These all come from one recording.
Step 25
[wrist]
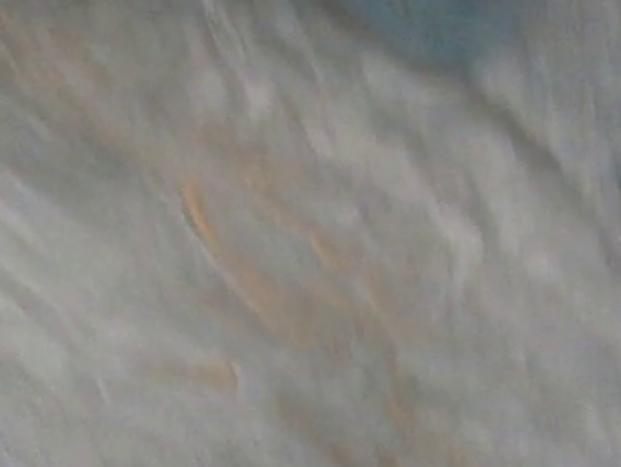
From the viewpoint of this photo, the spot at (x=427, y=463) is 209 millimetres away.
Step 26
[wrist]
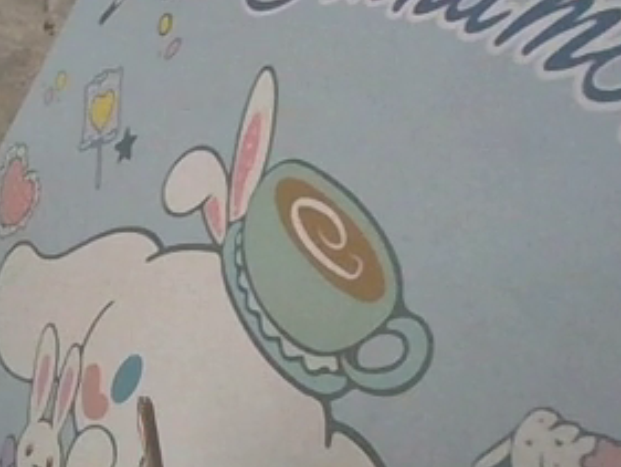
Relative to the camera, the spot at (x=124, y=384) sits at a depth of 127 millimetres.
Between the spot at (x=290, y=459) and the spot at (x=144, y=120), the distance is 65 millimetres.
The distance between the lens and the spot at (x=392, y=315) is 100 millimetres.
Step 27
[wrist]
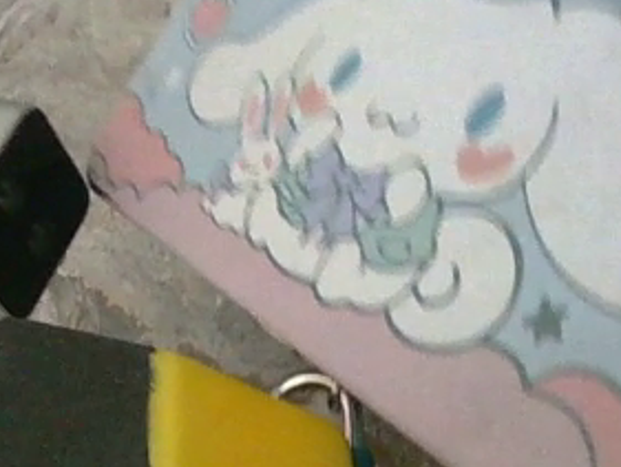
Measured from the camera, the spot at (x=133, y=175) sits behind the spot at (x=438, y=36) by 49 millimetres.
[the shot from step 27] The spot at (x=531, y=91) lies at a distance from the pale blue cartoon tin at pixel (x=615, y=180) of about 22 millimetres.
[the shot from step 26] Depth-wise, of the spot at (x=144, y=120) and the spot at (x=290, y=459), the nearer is the spot at (x=290, y=459).
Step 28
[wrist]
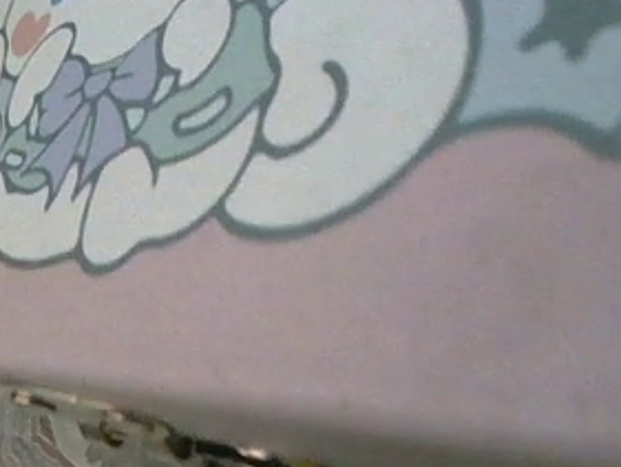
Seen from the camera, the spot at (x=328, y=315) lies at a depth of 48 millimetres.
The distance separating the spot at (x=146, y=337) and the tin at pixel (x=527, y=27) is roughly 31 millimetres.
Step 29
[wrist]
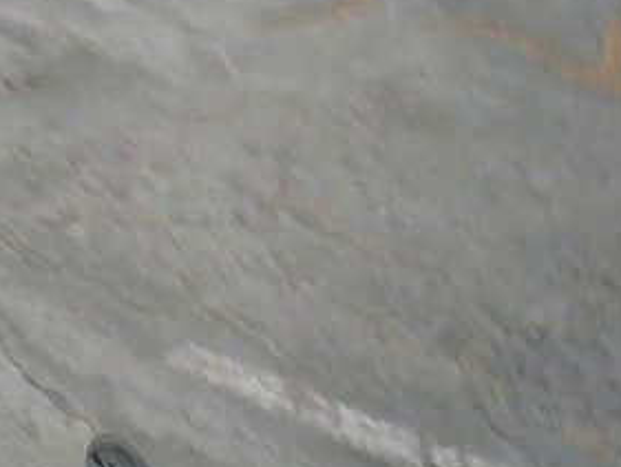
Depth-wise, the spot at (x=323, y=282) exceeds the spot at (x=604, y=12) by 27 millimetres.
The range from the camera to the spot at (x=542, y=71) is 153 millimetres.
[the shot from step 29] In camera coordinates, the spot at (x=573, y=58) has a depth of 150 millimetres.
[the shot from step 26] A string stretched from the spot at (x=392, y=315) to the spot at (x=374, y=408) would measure 11 millimetres.
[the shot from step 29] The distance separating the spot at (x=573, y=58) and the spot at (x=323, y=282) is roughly 61 millimetres.
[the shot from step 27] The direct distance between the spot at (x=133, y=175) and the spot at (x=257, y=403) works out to 72 millimetres.
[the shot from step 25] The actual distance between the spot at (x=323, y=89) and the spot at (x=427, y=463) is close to 95 millimetres.
